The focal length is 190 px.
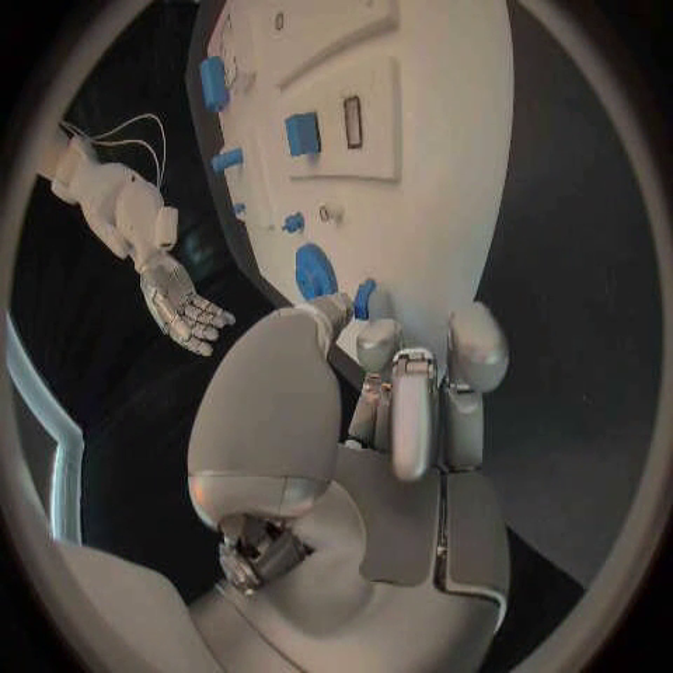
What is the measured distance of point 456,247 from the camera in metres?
0.09

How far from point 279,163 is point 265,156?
0.03 m

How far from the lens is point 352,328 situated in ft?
0.67

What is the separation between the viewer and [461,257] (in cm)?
8.6

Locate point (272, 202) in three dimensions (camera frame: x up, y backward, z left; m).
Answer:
(0.132, -0.202, 0.083)

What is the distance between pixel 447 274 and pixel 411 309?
3.8 centimetres

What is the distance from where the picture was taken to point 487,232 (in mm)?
69

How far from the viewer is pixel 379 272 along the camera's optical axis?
0.452ft

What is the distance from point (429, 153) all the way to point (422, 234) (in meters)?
0.04

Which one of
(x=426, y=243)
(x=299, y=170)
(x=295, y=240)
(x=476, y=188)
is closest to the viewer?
(x=476, y=188)

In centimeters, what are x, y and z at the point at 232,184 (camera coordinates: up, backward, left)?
(20.2, -24.5, 17.9)

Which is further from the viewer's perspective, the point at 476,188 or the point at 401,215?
the point at 401,215

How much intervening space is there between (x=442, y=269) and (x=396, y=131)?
2.62 inches

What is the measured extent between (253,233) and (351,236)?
254 mm

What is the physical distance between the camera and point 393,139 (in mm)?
74

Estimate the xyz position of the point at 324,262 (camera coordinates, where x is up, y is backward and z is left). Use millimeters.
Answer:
(56, -176, 15)

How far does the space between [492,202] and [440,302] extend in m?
0.06

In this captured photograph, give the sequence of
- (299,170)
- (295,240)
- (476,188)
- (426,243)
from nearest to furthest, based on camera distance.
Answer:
(476,188) → (426,243) → (299,170) → (295,240)

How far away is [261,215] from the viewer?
0.22 meters

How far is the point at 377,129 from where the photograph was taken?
0.247 feet

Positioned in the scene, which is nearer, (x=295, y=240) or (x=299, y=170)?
(x=299, y=170)

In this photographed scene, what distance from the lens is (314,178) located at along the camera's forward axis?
13.5 cm
